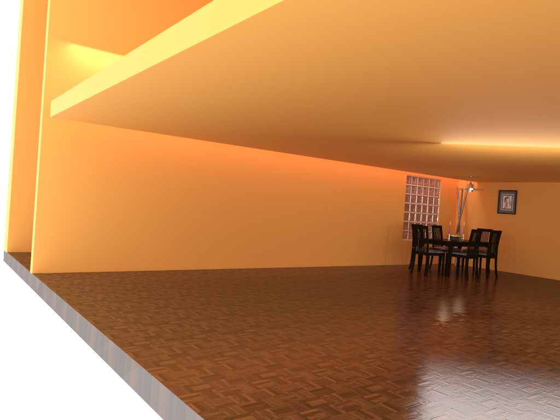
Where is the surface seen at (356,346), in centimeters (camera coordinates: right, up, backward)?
(54, -96, -343)

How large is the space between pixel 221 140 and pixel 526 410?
14.8 ft

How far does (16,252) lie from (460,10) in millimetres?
7146

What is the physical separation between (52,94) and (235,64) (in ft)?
12.1

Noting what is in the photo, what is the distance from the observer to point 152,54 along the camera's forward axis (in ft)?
9.28

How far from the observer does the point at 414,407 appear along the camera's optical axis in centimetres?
242

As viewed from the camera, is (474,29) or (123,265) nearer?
(474,29)

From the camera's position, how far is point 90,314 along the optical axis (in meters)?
3.80

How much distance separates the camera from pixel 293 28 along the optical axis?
2.07 meters

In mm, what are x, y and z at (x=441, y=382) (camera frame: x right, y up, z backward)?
(931, -998, -2805)

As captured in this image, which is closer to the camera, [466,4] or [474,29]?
[466,4]

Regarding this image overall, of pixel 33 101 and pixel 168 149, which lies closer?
pixel 168 149

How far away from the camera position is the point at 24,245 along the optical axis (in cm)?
721

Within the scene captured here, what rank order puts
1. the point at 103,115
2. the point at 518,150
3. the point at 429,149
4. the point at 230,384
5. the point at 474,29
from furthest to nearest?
the point at 429,149 > the point at 518,150 > the point at 103,115 > the point at 230,384 > the point at 474,29

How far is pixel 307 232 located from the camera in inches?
307

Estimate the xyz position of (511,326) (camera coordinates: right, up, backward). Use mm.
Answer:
(2119, -1068, -4436)

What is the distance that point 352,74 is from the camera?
2713 mm

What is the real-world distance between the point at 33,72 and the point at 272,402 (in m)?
6.71

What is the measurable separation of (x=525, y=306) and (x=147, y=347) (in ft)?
14.5

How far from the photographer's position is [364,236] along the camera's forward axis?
338 inches

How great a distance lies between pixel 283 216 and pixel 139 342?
4517 millimetres

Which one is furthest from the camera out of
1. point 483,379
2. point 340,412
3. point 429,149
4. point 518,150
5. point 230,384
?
point 429,149

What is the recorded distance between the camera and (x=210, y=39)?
2293 millimetres
